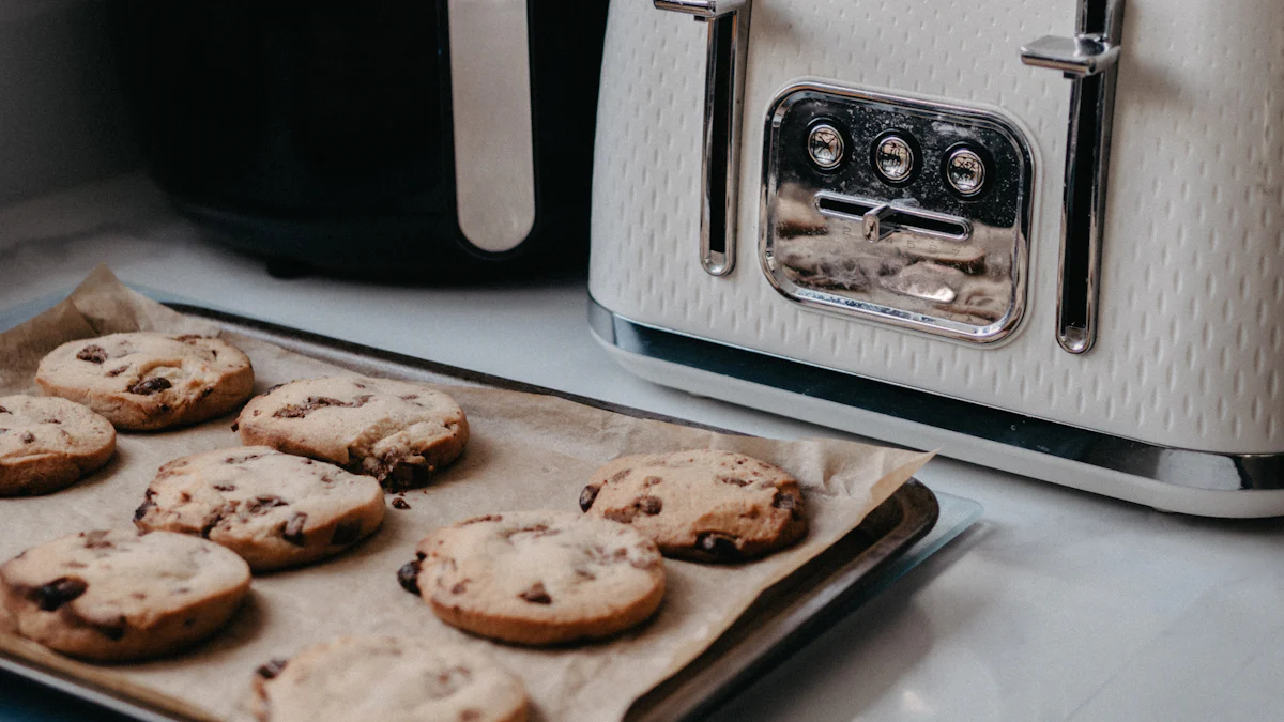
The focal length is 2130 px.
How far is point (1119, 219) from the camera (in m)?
0.66
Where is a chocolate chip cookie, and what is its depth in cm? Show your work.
Pixel: (537, 575)
Edge pixels: (398, 573), (662, 581)
Span in the image = sqrt((662 - 398)^2 + (581 - 573)^2) = 264 px
Physical span: about 7.8 cm
Depth = focal length * physical span / span in the image = 2130 * 7.8 / 264 = 62.9 cm
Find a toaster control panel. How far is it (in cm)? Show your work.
Pixel: (897, 211)
Edge pixels: (765, 144), (1025, 273)
Span in the image = sqrt((1025 - 765)^2 + (273 - 144)^2) = 290 px
Physical span: about 9.5 cm
Depth = focal length * physical span / span in the image = 2130 * 9.5 / 290 = 69.8 cm
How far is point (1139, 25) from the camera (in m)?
0.64
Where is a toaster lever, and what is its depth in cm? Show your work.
Pixel: (1071, 55)
Edge pixels: (1021, 52), (1118, 56)
Span in the image = sqrt((1118 - 1021)^2 + (56 - 52)^2) = 97 px
Physical span: about 2.9 cm
Depth = focal length * physical span / span in the image = 2130 * 2.9 / 97 = 63.7 cm
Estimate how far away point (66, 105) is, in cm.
97.1
